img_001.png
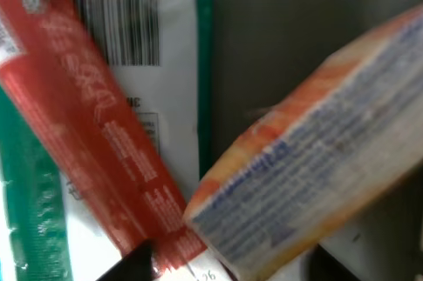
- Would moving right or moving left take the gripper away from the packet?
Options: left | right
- left
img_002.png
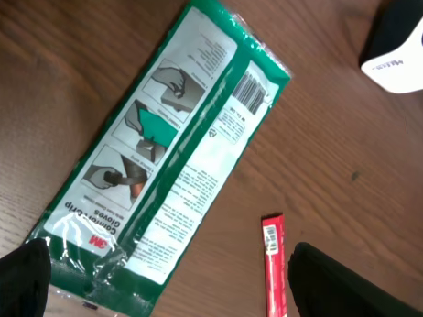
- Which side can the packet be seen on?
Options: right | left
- left
